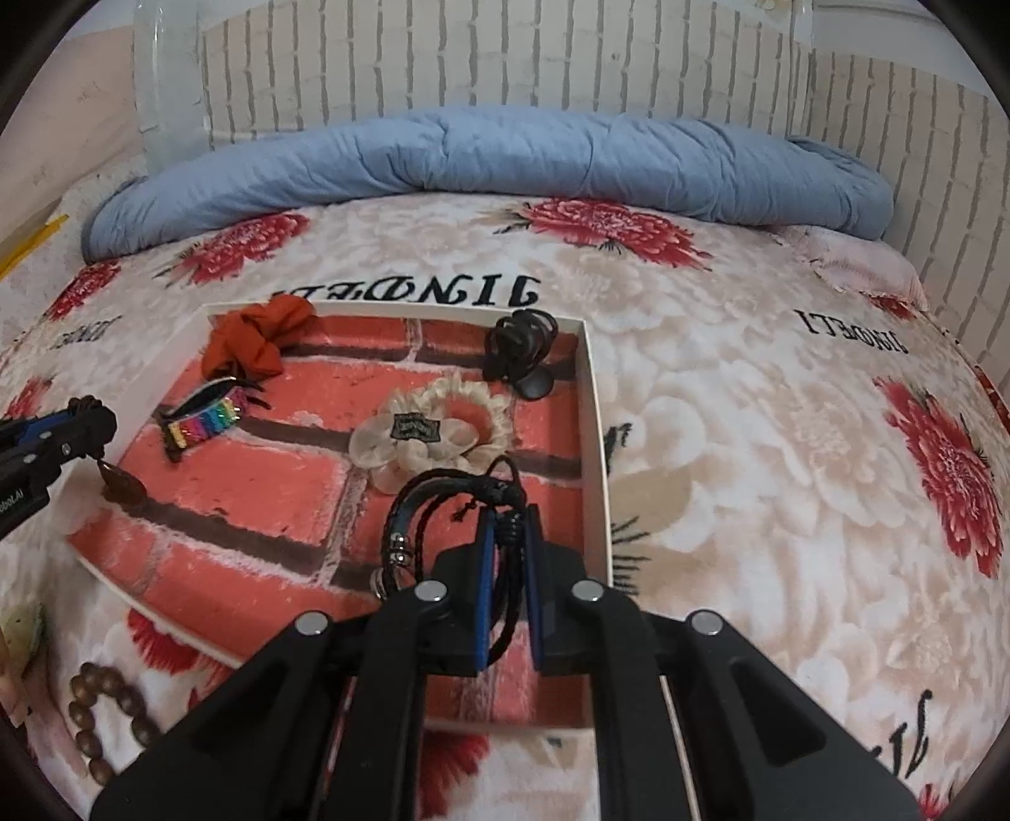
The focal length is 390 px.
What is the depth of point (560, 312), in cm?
31.9
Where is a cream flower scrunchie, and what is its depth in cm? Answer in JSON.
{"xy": [394, 460], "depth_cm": 18.9}
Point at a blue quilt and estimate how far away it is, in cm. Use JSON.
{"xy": [699, 169], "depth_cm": 52.4}
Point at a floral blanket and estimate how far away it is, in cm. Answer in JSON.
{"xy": [808, 457], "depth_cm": 21.1}
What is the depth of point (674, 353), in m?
0.276
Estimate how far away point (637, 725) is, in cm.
3.9
